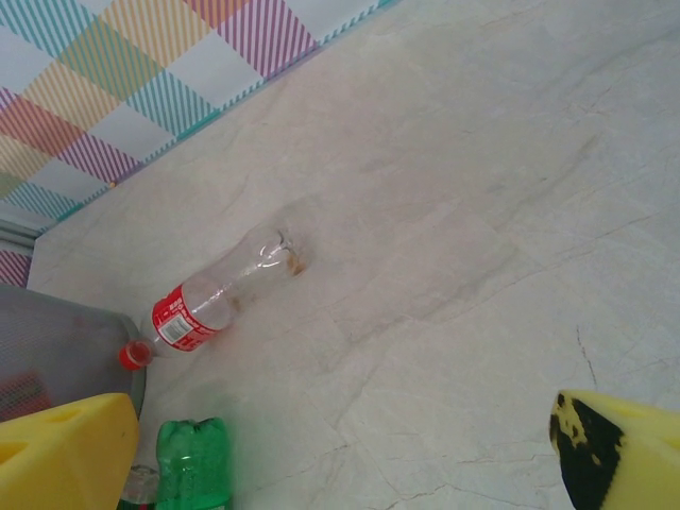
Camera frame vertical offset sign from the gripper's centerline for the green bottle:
down
